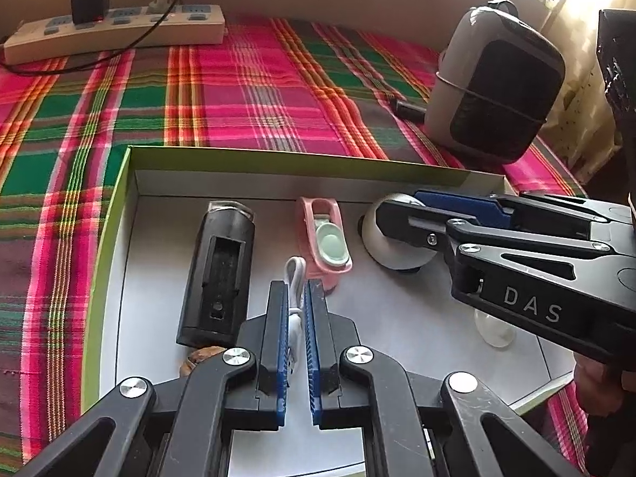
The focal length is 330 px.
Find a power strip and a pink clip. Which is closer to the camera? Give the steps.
Power strip: at (193, 24), depth ≈ 29.3 cm
Pink clip: at (322, 246), depth ≈ 14.7 cm
Comparison: 14.7 < 29.3
Closer to the camera: pink clip
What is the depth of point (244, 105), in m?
0.247
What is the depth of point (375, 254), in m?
0.172
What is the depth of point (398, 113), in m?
0.293
